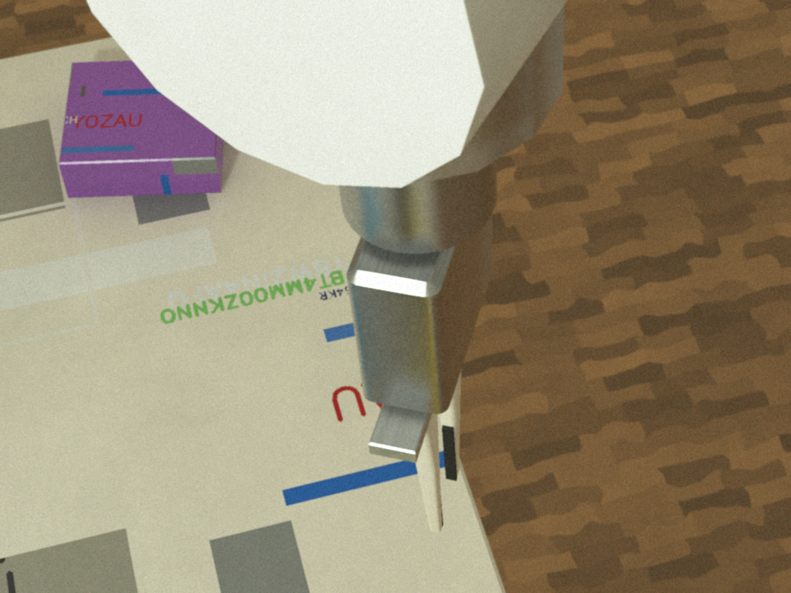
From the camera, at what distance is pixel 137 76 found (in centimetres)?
88.1

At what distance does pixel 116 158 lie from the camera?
33.26 inches

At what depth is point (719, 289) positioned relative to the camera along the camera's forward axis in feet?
6.51

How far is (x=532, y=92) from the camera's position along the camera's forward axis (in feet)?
1.29

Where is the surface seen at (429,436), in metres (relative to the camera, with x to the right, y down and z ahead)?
(0.011, 0.046, 0.517)

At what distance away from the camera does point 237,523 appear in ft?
2.45

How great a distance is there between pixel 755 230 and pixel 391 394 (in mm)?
1626

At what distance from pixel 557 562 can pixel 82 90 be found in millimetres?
1041

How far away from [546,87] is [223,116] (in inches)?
3.28

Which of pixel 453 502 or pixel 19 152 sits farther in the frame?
pixel 19 152

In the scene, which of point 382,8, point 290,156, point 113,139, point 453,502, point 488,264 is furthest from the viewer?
point 113,139

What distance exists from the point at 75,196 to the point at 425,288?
46.3 centimetres

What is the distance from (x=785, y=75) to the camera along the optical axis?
7.227ft

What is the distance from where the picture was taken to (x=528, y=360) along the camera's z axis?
1.93 meters

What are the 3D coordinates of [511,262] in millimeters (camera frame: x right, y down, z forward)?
(148, -44, 2017)

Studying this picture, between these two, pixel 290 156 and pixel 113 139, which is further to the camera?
pixel 113 139

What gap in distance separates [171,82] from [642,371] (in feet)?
5.19

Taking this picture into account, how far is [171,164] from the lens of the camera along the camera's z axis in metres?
0.85

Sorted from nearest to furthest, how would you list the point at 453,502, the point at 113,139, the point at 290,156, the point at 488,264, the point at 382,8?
1. the point at 382,8
2. the point at 290,156
3. the point at 488,264
4. the point at 453,502
5. the point at 113,139

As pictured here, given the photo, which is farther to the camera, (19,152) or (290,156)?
(19,152)

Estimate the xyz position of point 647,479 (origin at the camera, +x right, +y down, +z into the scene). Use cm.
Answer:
(29.1, 21.1, 182.5)

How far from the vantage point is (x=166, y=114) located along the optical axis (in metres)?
0.86

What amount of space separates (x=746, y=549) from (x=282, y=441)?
111.3 cm
